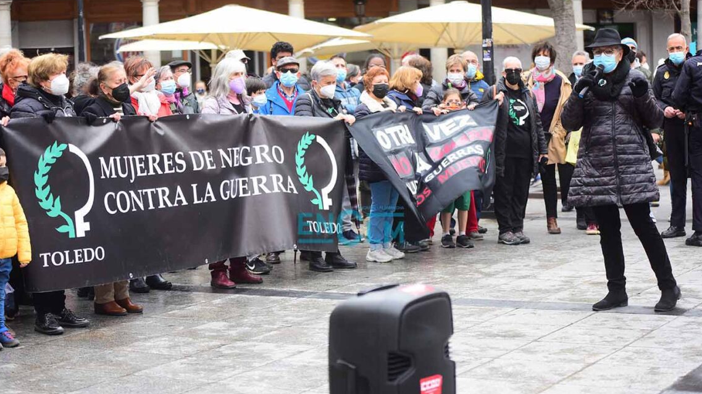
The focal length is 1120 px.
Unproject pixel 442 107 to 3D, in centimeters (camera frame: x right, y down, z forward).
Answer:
(94, -92, 1156)

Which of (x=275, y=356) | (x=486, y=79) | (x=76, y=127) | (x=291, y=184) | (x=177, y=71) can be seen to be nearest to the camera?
(x=275, y=356)

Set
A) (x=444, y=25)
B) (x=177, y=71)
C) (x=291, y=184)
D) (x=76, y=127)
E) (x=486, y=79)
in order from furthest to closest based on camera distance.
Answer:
1. (x=444, y=25)
2. (x=486, y=79)
3. (x=177, y=71)
4. (x=291, y=184)
5. (x=76, y=127)

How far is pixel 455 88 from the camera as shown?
12.0 metres

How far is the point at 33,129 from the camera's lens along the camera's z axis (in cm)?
765

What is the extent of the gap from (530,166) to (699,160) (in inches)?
68.2

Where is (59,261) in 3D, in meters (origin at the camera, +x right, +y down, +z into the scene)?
(-2.01, 0.45, 7.73)

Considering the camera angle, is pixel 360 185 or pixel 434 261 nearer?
pixel 434 261

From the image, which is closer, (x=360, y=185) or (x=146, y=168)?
(x=146, y=168)

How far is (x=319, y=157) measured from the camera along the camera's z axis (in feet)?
32.9

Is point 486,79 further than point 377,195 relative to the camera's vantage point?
Yes

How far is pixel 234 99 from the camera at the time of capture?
10.1 metres

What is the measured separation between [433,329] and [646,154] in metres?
4.39

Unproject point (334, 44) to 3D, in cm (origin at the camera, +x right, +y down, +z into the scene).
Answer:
(-30, -279, 2051)

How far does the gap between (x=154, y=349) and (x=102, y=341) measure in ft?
1.71

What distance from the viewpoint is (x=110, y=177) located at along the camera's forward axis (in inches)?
321

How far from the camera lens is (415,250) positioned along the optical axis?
11.3 meters

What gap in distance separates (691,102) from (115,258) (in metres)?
6.00

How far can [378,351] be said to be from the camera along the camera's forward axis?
12.4ft

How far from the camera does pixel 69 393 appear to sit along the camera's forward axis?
6.01 meters

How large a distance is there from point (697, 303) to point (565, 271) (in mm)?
1854

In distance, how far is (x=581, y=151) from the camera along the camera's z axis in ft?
26.1

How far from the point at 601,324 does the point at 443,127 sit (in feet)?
13.4
